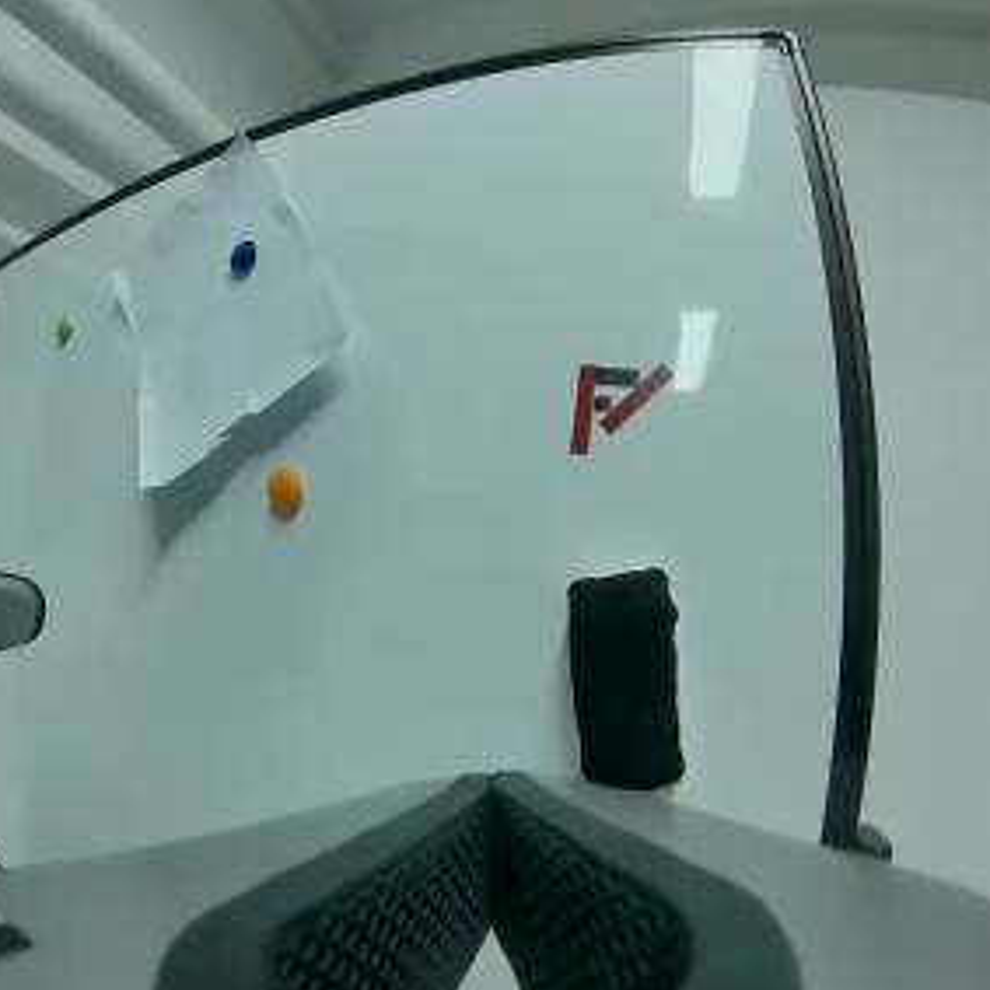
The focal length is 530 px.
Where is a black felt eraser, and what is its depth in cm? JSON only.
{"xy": [617, 613], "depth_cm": 26.4}
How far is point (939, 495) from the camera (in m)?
0.813
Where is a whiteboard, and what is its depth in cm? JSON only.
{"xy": [229, 666], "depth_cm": 37.2}
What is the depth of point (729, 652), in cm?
27.2
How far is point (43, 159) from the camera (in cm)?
77.3
